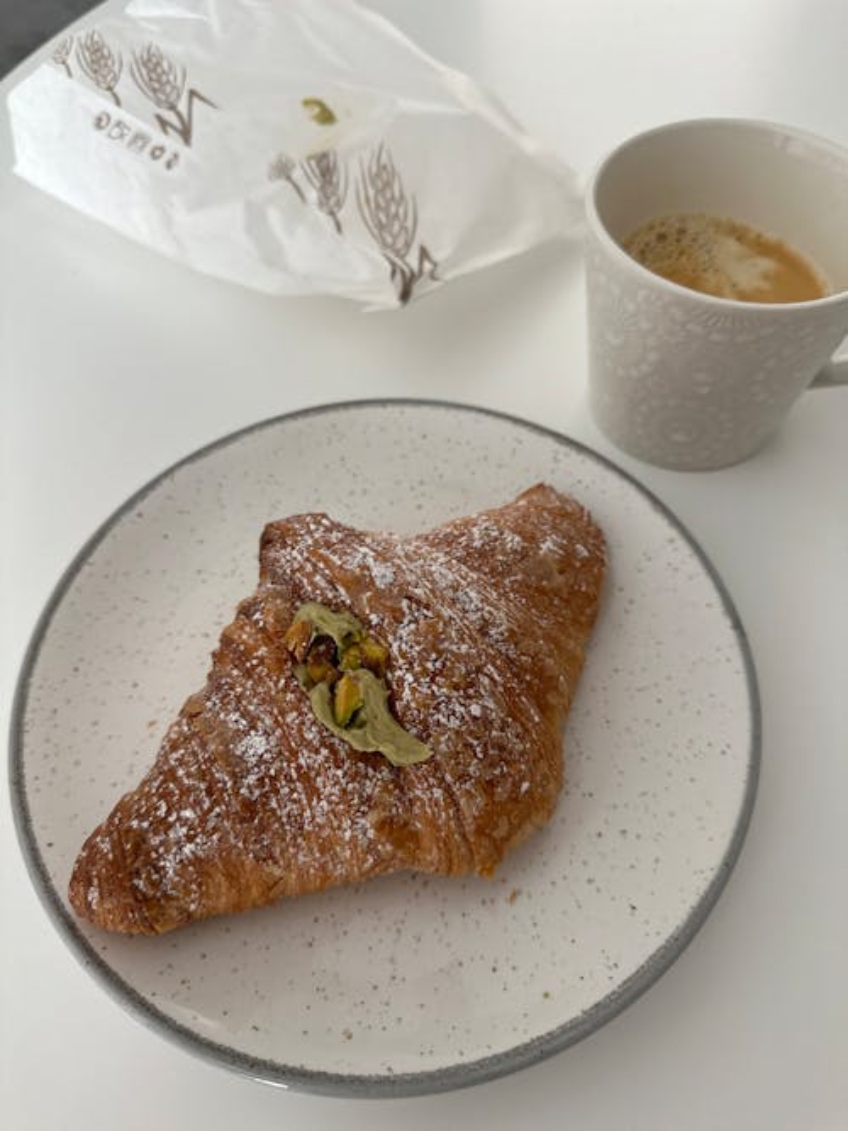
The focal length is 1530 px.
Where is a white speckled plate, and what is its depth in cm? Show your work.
Position in the image: (399, 931)
Edges: (38, 636), (725, 880)
Apparent span = √((725 − 38)² + (880 − 636)²) = 729 px
Real span ≈ 19.7 cm
Distance from the camera = focal length × real span ÷ apparent span = 1530 × 19.7 ÷ 729 = 41.3 cm
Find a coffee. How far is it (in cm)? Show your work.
Position in the image: (725, 260)
Edges: (628, 236), (828, 287)
Apparent span = √((828 − 628)² + (287 − 236)²) = 206 px
Real span ≈ 6.8 cm
Distance from the camera = focal length × real span ÷ apparent span = 1530 × 6.8 ÷ 206 = 50.5 cm
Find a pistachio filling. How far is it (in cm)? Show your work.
Position in the image: (348, 682)
Edges: (301, 606), (402, 765)
Apparent span = √((402 − 301)² + (765 − 606)²) = 188 px
Real span ≈ 5.0 cm
Distance from the camera = focal length × real span ÷ apparent span = 1530 × 5.0 ÷ 188 = 40.7 cm
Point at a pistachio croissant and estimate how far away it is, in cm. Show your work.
Position in the image: (304, 775)
Edges: (85, 918), (599, 541)
Apparent span = √((599 − 85)² + (918 − 541)²) = 637 px
Real span ≈ 16.7 cm
Distance from the camera = focal length × real span ÷ apparent span = 1530 × 16.7 ÷ 637 = 40.1 cm
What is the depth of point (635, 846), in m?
0.40
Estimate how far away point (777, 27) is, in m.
0.66
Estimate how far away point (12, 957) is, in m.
0.40
